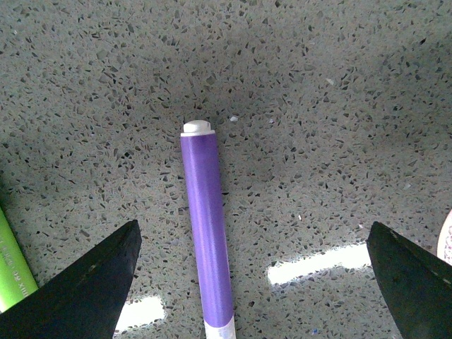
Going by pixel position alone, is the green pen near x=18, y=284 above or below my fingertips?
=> Below
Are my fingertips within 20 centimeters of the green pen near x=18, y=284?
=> Yes
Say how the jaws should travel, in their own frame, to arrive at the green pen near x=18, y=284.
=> Left 10.5 centimeters, down 4.0 centimeters, forward 0.9 centimeters
